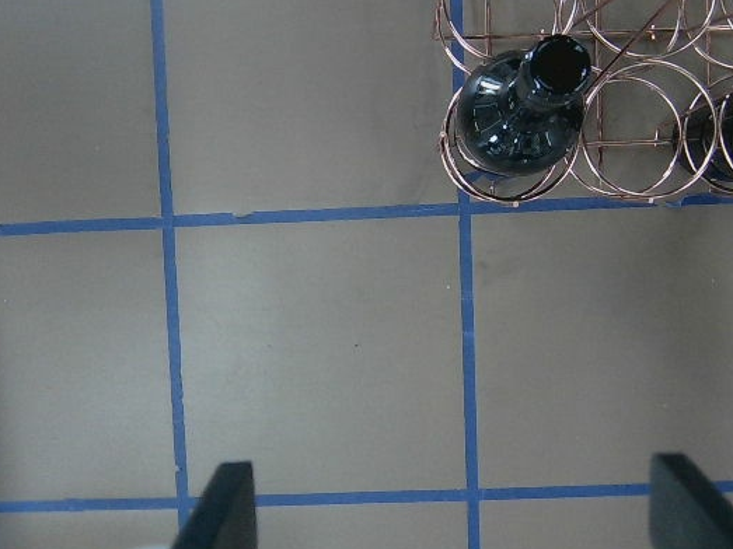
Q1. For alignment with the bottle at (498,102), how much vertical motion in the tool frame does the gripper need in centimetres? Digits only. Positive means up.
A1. 11.0

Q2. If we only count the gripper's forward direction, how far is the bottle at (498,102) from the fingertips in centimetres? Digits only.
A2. 19.3

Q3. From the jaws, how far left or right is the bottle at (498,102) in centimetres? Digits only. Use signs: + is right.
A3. 3.9

